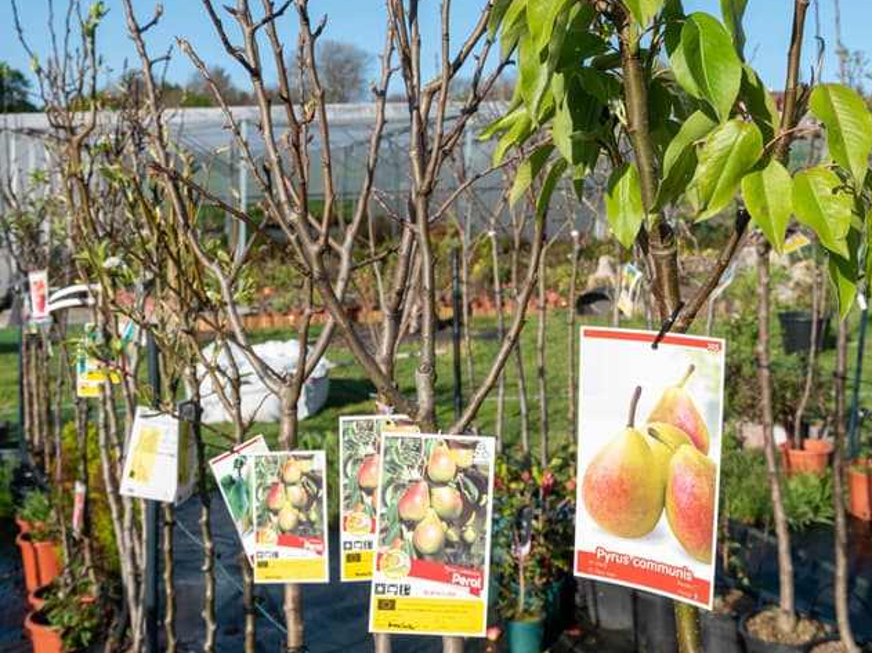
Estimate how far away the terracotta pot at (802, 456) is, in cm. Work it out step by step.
Edge pixels: (779, 450), (832, 450)
Real span ≈ 30.1 cm
Span in the image = 832 − 779 = 53 px
Focal length ≈ 950 px
Depth = focal length × real span ÷ span in the image = 950 × 30.1 ÷ 53 = 539.5 cm
